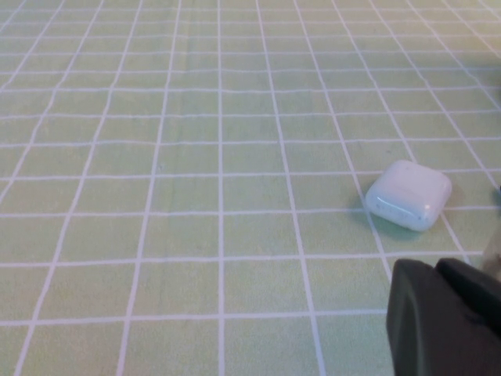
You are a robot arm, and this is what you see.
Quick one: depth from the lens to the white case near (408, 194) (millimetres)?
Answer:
293 mm
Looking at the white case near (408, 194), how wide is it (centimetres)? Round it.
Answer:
4 cm
